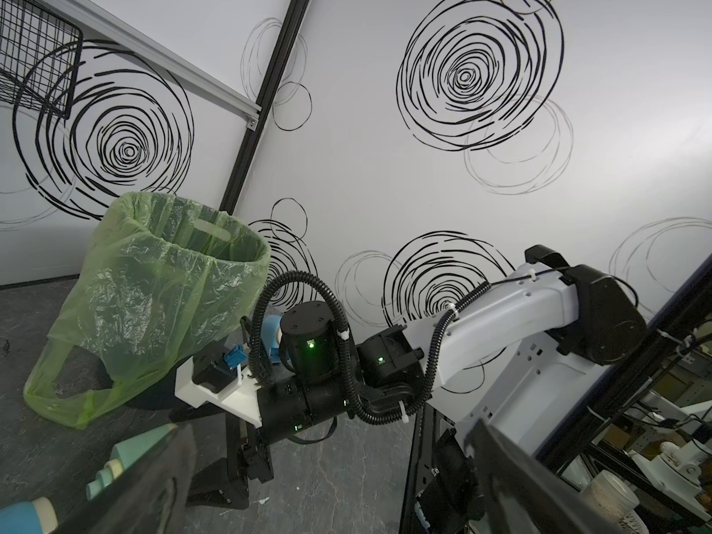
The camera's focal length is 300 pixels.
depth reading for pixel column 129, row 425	15 inches
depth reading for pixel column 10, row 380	13 inches
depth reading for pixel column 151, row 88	21 inches
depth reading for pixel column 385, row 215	30 inches
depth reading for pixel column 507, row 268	28 inches
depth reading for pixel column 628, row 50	24 inches
